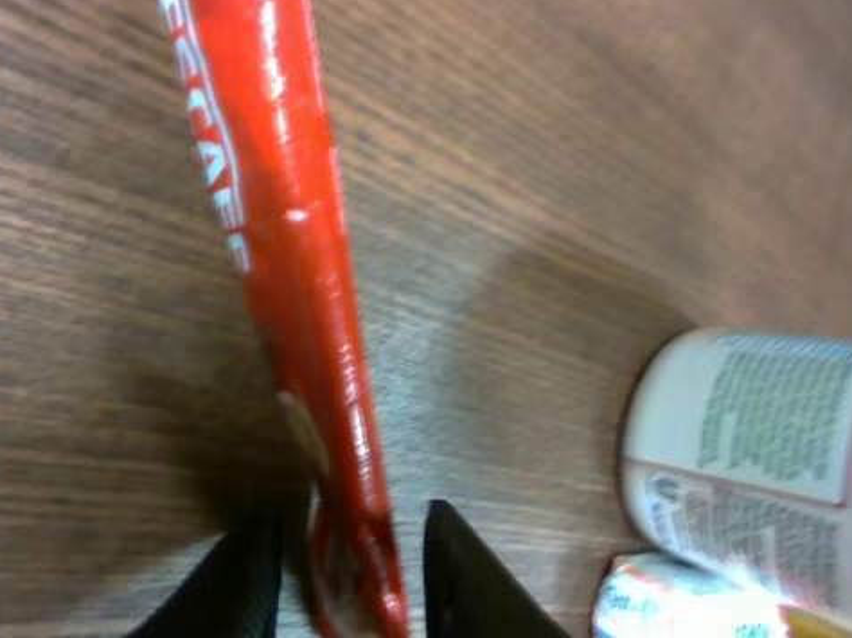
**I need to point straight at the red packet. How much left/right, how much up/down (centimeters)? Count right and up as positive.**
(-1.7, 7.4)

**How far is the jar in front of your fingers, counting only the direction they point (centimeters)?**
3.1

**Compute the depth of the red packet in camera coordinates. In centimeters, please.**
8.7

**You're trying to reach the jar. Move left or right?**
right

